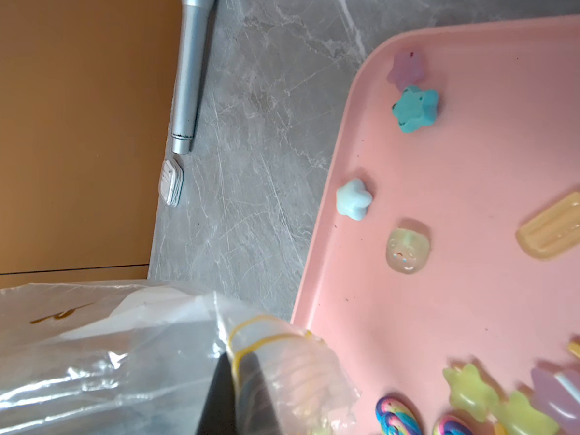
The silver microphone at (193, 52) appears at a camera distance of 38.9cm.
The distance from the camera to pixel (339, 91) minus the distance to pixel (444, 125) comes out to 5.9cm.
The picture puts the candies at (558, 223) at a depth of 14.9cm.
